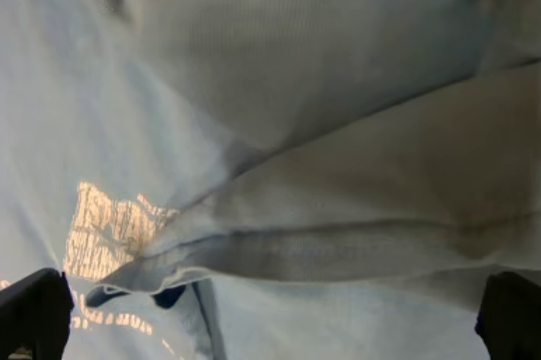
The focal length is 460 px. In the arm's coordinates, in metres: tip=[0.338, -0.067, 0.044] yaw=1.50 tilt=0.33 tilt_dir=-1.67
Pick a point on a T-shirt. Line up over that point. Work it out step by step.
T-shirt: at (386, 114)
Spot straight below the gripper: (317, 203)
Error right in the image ≈ 0.015 m
Error up in the image ≈ 0.025 m
Image right, in the arm's axes = (cos(yaw), sin(yaw)) = (cos(1.50), sin(1.50)) = (0.071, 0.997)
Image up, in the arm's axes = (-sin(yaw), cos(yaw)) = (-0.997, 0.071)
Move = error right × image right + error up × image up = 0.015 × (0.071, 0.997) + 0.025 × (-0.997, 0.071) = (-0.024, 0.017) m
Goal = tip + move = (0.338, -0.067) + (-0.024, 0.017) = (0.314, -0.050) m
Length of the move = √((-0.024)² + 0.017²) = 0.029 m
Lined up before moving (within 0.02 m)? 0.029 ≥ 0.02, so no
